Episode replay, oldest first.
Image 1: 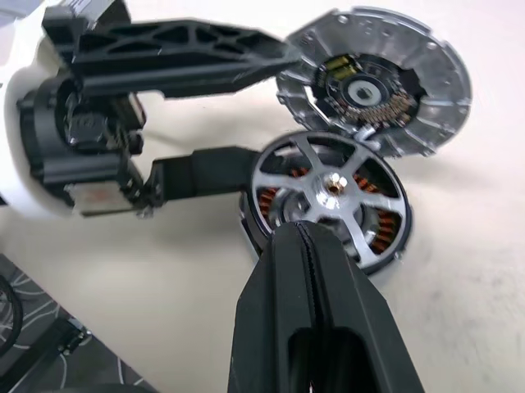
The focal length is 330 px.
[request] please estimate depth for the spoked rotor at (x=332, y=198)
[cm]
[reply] 17.0 cm from the camera.
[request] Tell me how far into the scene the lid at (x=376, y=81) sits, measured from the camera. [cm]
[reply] Maybe 15.0 cm.
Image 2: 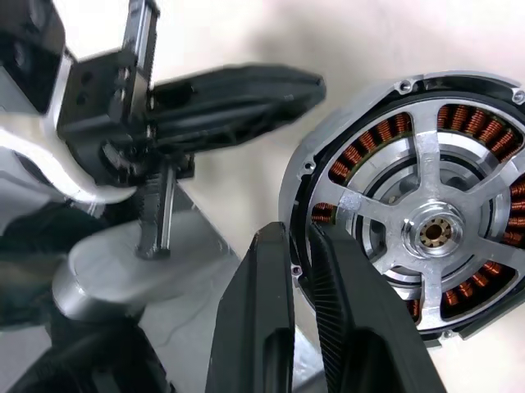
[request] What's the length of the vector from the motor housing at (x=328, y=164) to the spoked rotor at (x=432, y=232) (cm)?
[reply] My estimate is 3.7 cm.
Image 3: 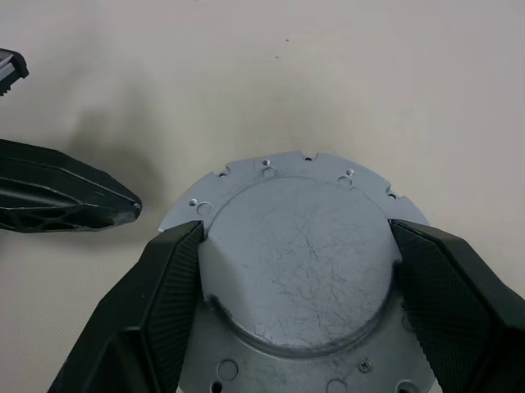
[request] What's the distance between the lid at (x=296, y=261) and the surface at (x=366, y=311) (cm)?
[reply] My estimate is 2.1 cm.
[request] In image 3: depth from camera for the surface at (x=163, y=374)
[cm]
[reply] Maybe 6.3 cm.
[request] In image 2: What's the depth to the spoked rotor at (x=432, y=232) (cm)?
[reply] It's roughly 9.7 cm from the lens.
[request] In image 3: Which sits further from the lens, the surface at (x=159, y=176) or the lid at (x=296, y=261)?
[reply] That's the surface at (x=159, y=176).
